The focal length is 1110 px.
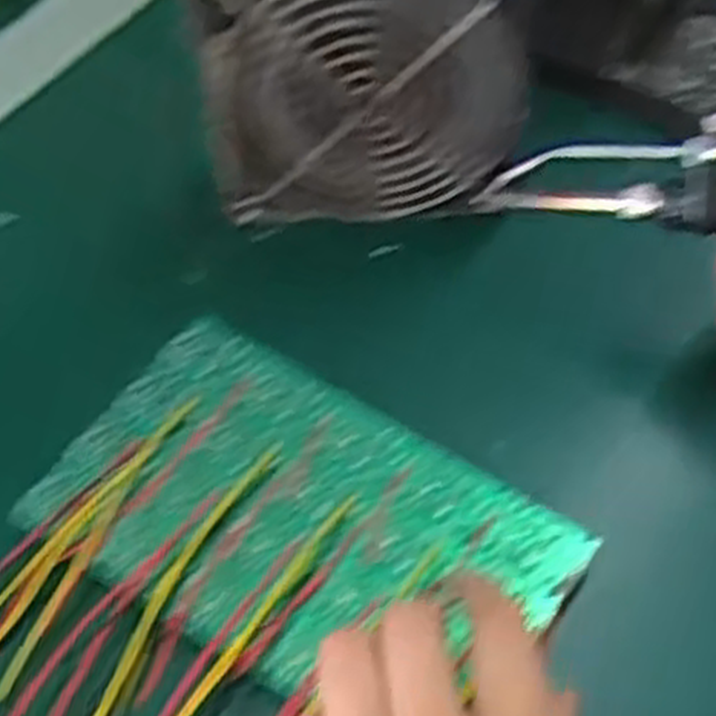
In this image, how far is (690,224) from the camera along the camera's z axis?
1.329 feet

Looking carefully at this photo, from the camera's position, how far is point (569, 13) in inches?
19.08

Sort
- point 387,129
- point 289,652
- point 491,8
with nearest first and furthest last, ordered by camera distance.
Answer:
point 289,652 < point 491,8 < point 387,129

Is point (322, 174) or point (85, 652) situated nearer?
point (85, 652)

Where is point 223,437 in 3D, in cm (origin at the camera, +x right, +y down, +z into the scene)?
(-4.8, 2.9, 40.3)

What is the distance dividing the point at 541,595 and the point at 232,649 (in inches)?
4.10

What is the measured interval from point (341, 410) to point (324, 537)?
0.05 metres

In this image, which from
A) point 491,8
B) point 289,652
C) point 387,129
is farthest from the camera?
point 387,129

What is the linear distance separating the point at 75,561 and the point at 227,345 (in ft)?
0.32

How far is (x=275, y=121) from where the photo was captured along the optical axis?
0.44 metres

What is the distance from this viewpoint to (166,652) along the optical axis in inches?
13.94

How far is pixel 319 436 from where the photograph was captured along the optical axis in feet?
1.31

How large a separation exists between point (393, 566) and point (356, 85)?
7.02 inches

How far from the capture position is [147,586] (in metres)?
0.37

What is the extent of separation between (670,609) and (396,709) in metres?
0.21

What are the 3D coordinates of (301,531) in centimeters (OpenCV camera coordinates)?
(-1.9, 6.0, 37.7)

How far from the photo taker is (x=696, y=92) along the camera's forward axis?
0.51 m

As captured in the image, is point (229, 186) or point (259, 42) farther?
point (229, 186)

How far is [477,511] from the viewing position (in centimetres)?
38.3

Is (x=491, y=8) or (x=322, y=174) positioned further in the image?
(x=322, y=174)

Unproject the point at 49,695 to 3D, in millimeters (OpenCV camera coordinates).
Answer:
(-101, 111, 359)

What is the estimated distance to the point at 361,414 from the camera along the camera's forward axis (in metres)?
0.41

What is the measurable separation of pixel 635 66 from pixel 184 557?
0.30 metres
